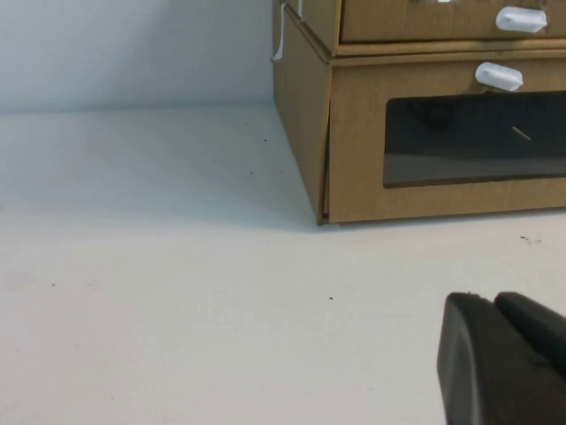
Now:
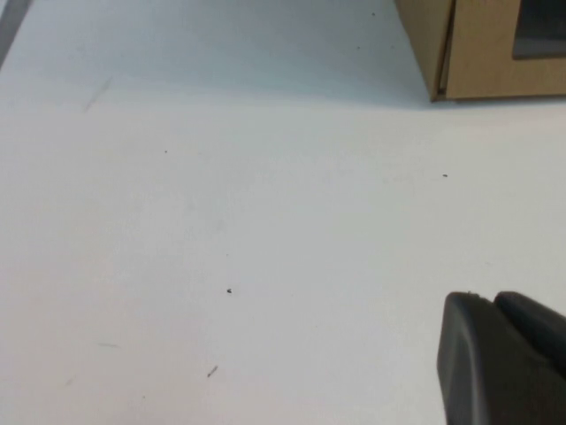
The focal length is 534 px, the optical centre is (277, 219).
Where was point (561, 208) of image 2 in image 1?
[435, 326]
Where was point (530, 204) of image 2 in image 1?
[407, 323]
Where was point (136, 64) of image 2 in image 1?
[30, 192]
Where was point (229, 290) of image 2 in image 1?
out of view
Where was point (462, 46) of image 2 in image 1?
[339, 177]
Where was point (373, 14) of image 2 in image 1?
[265, 141]
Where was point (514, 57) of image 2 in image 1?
[384, 186]
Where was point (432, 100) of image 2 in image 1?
[319, 223]
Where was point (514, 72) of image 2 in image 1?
[386, 198]
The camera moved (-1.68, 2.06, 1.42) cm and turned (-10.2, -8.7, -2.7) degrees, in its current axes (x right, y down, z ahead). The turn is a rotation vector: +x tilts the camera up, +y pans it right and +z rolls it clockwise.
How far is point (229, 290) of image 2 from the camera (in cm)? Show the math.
Same point in image 1: out of view, so can't triangulate
Depth ≈ 28.8 cm
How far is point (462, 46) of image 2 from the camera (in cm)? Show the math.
Same point in image 1: (339, 177)
Lens distortion: small
Without the rotation = (339, 177) rotated by (10.2, 8.7, 2.7) degrees = (431, 81)
Parallax in y = 81 - 46 = 35 px
Pixels from centre = 81 - 219 = -138 px
Depth = (focal length * move down - pixels from centre * move ahead) / parallax = (534 * 2.06 - (-138) * 1.42) / 35 = (1100.04 - (-195.96)) / 35 = 1296 / 35 = 37.0 cm
